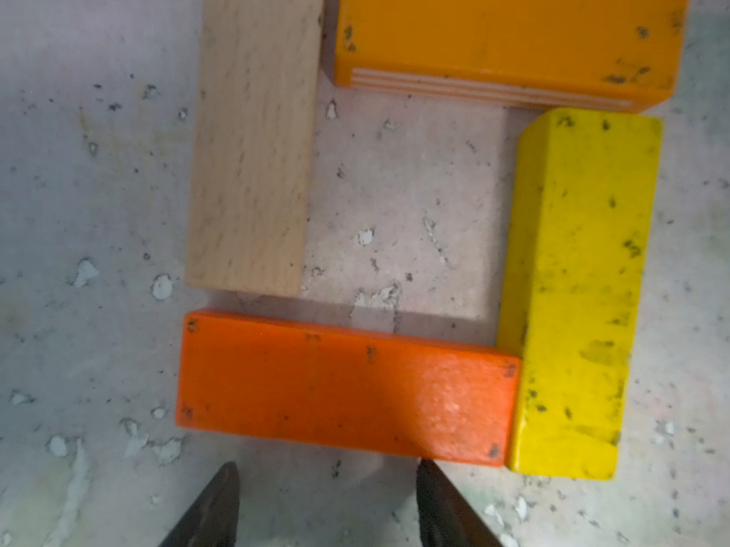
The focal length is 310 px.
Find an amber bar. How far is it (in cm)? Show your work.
Position in the image: (504, 41)
Edges: (335, 52), (680, 52)
Span in the image = 680 - 335 = 345 px
Physical span ≈ 8.7 cm
Depth = focal length * physical span / span in the image = 310 * 8.7 / 345 = 7.8 cm
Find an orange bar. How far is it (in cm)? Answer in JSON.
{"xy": [345, 386], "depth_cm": 8.1}
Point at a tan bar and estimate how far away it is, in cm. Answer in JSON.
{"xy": [249, 147], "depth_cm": 7.6}
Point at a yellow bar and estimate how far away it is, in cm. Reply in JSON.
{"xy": [576, 290], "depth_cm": 8.0}
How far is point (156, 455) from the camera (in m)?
0.092
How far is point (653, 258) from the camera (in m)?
0.094
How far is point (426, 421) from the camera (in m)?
0.083
